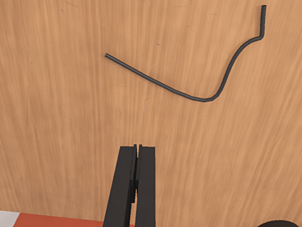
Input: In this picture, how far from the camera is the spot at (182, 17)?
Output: 353 millimeters
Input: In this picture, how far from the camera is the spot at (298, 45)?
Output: 361 millimeters
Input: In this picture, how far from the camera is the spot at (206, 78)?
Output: 397 millimeters
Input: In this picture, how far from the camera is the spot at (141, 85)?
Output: 410 millimeters
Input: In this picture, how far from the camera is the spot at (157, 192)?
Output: 531 millimeters
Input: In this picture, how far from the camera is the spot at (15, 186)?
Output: 552 millimeters
